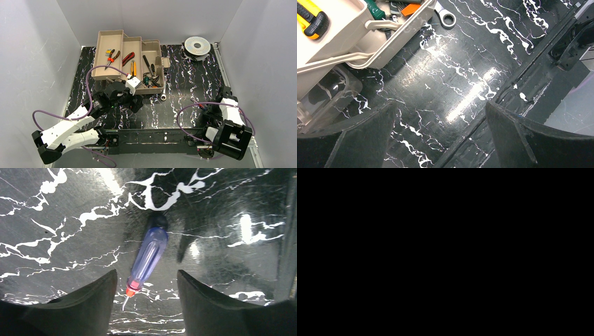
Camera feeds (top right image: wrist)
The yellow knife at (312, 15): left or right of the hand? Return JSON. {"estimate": "left"}
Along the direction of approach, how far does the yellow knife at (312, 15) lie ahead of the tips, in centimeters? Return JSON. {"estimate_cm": 11.2}
